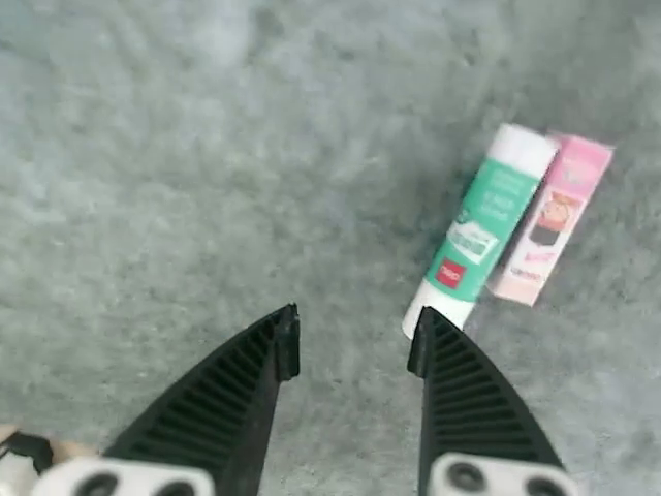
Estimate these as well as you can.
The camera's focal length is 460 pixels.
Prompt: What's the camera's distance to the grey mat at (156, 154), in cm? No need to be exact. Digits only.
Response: 17

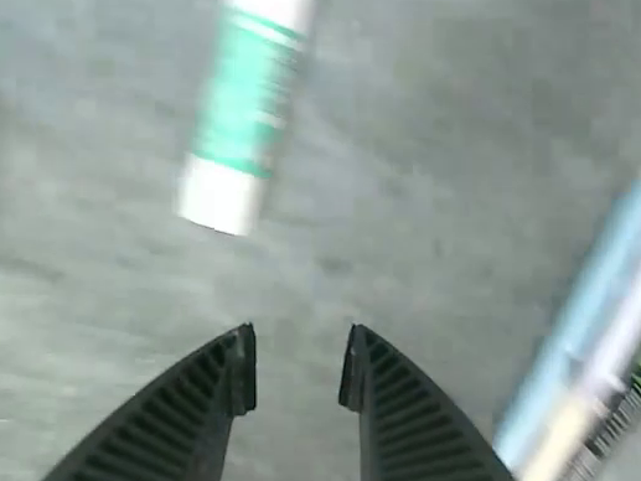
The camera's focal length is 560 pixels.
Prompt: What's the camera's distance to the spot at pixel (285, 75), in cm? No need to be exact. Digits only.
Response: 20

